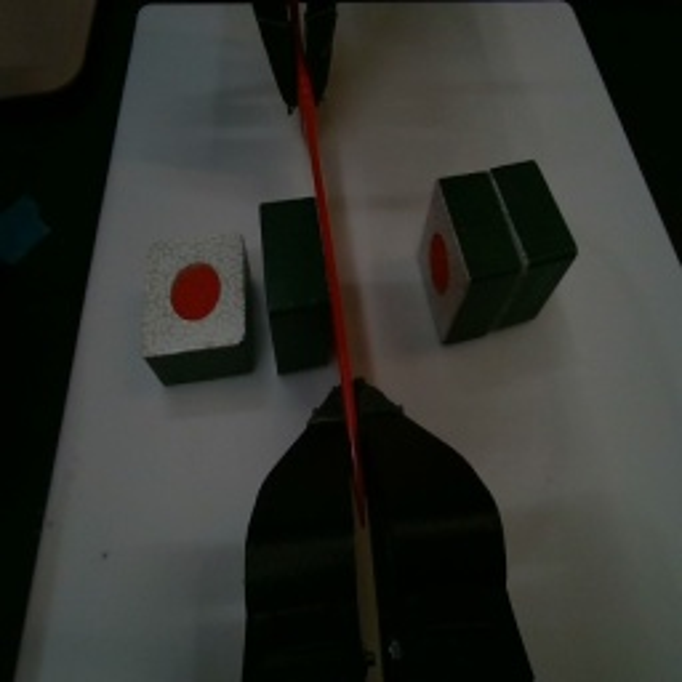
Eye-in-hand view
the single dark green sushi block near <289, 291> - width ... 1.8 centimeters
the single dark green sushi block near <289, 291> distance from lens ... 12.5 centimeters
